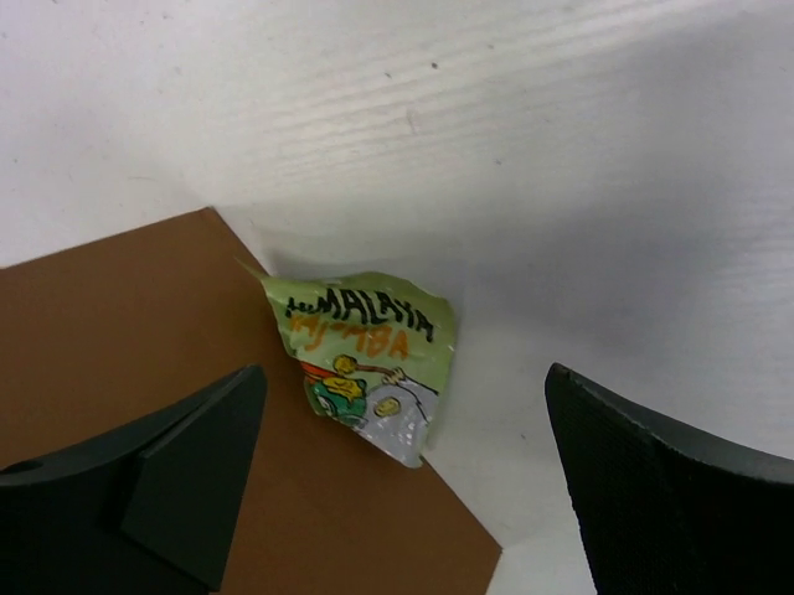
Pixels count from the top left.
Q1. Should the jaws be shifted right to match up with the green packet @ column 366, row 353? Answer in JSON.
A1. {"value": false}

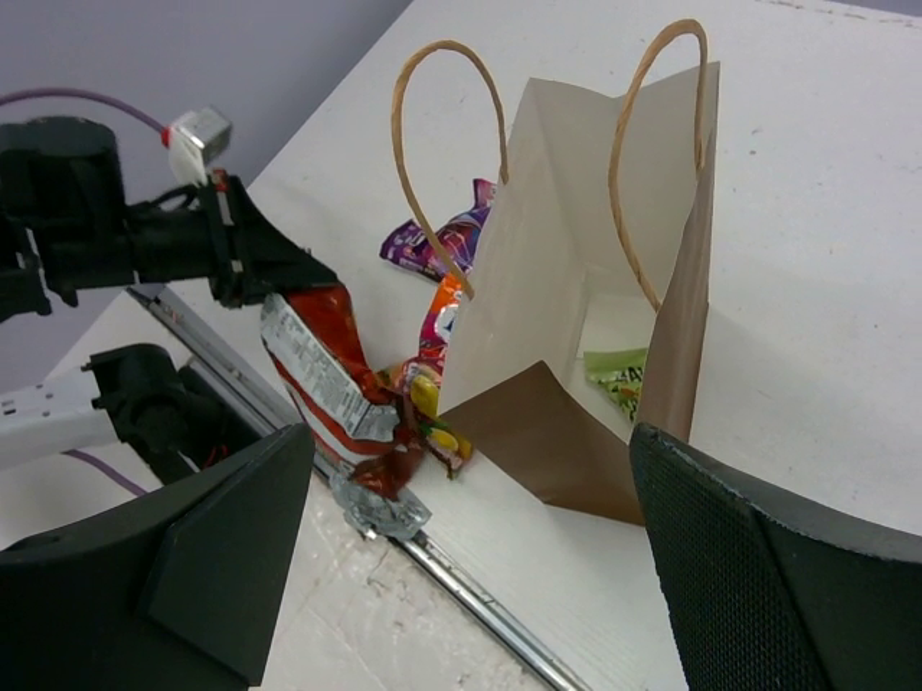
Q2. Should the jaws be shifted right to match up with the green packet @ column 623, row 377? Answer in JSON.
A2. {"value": true}

